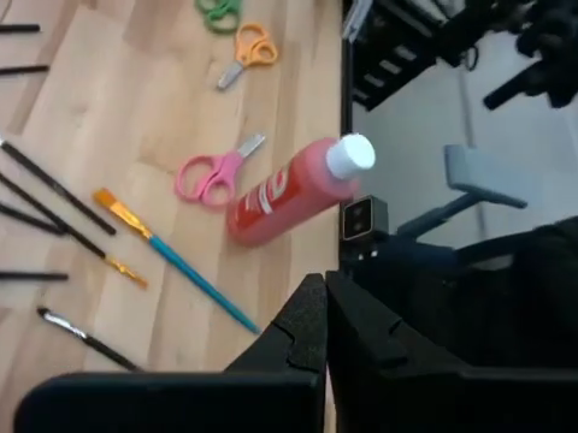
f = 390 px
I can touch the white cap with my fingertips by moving 32 mm to the right, 6 mm up and 163 mm forward.
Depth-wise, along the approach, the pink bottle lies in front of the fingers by 171 mm.
